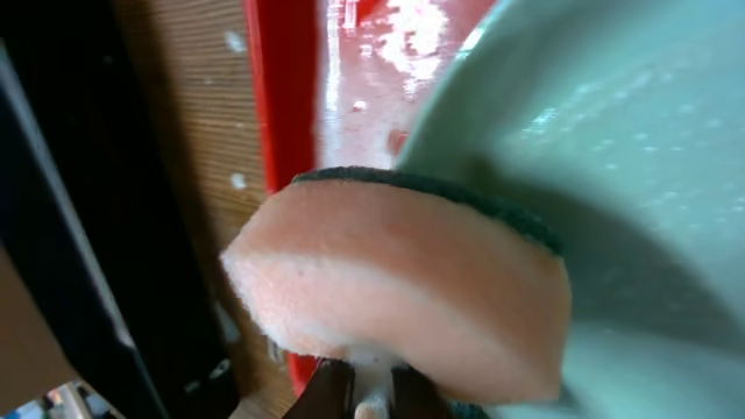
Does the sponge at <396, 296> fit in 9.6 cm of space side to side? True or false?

true

